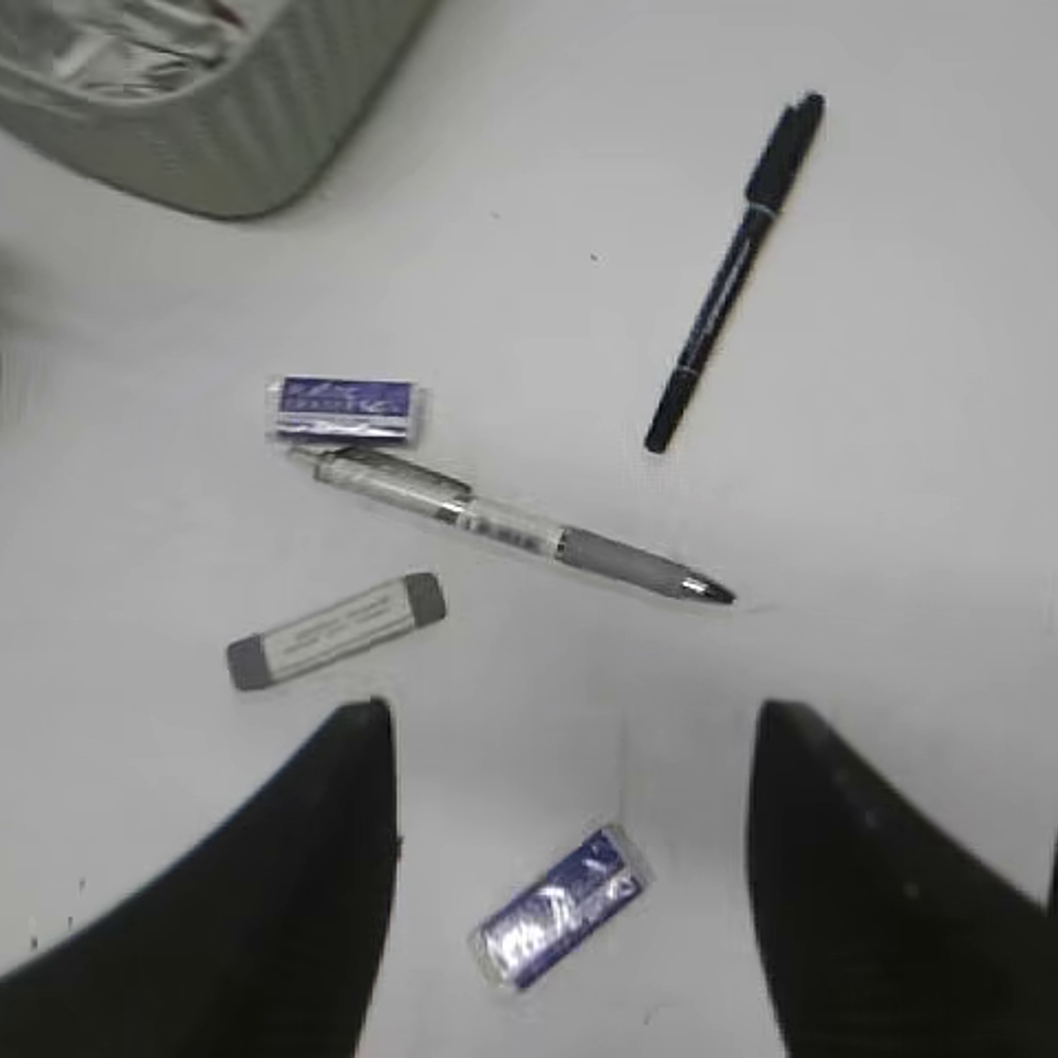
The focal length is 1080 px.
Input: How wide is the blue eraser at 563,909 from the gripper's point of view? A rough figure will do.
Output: Looks like 0.02 meters.
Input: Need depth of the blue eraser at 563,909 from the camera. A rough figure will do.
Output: Its depth is about 0.30 meters.
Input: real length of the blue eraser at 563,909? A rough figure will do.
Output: Roughly 0.05 meters.
